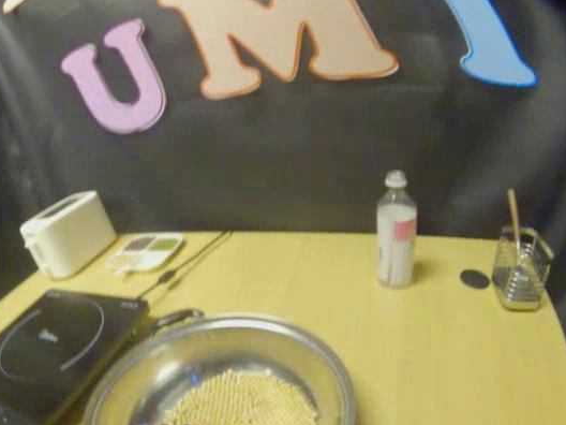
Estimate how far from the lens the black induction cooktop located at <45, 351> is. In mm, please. The depth is 356 mm.
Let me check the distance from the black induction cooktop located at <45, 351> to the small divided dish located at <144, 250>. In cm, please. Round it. ~39 cm
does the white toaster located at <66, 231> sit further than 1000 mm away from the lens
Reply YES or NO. NO
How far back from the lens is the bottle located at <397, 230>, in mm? Estimated at 508 mm.
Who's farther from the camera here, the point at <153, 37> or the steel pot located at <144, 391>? The point at <153, 37> is further away.
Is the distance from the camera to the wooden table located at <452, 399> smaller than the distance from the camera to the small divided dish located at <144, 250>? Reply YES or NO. YES
